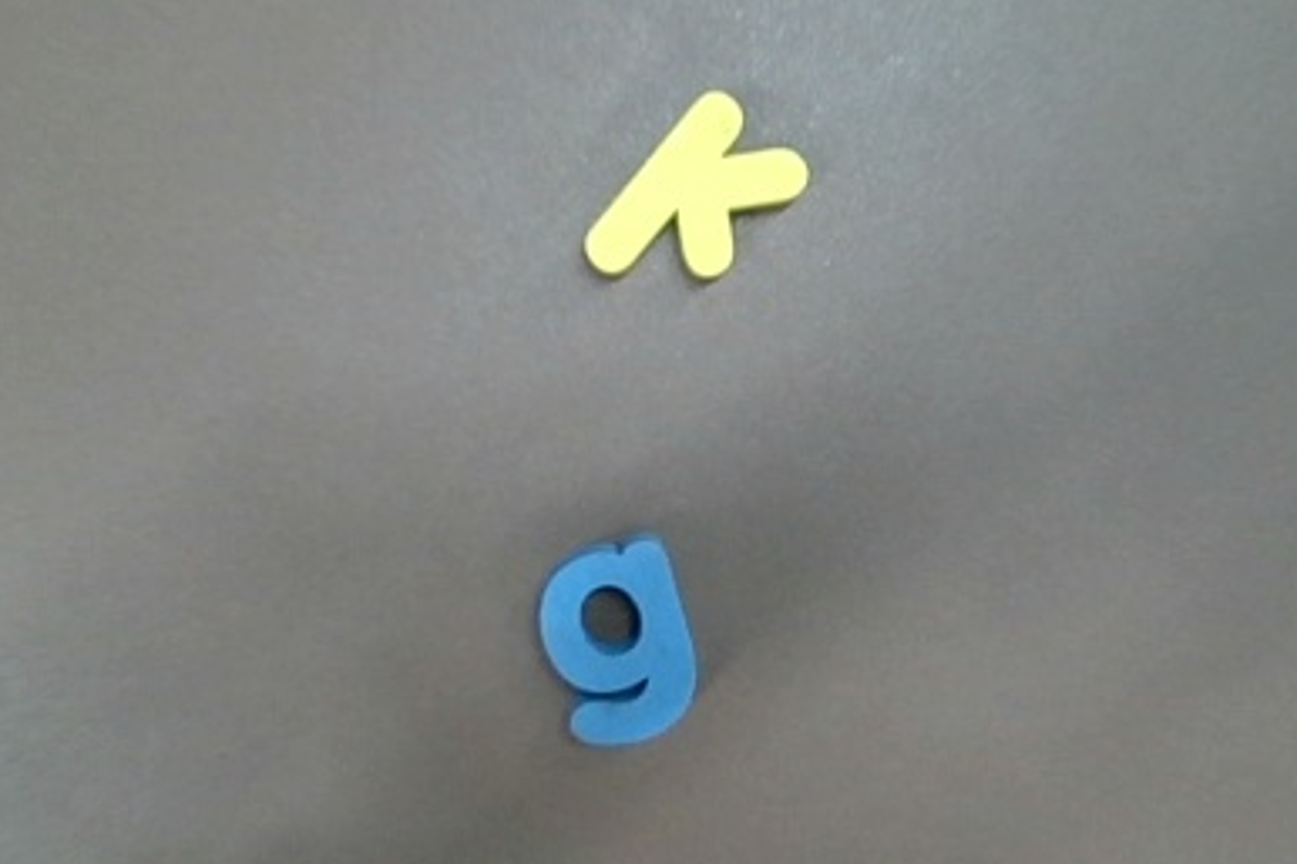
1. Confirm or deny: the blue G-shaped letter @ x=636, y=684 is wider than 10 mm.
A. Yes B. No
A
